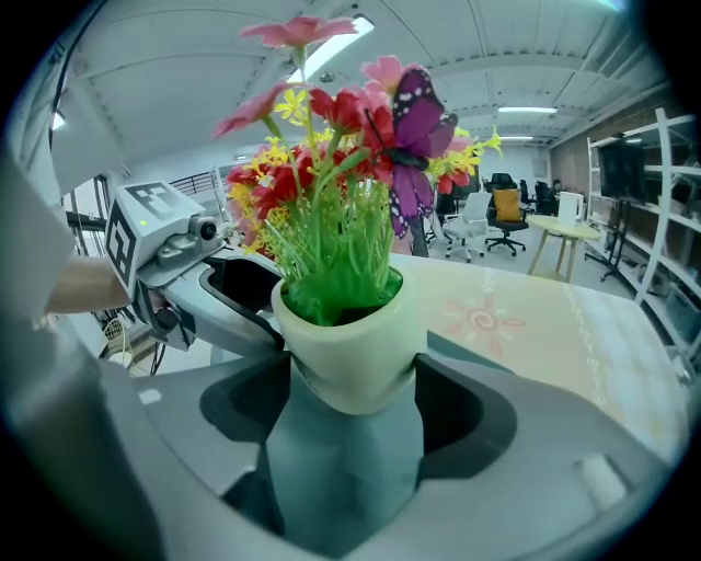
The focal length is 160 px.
nearer of the spot at <269, 273> and the spot at <426, 294>	The spot at <269, 273>
distance from camera to the spot at <503, 250>	201.4cm
distance to the spot at <470, 275> minus distance to the spot at <289, 411>	15.3cm
the spot at <468, 213> rearward offset from the spot at <219, 304>	188.9cm
distance the spot at <426, 294> to the spot at <269, 273>	23.9cm
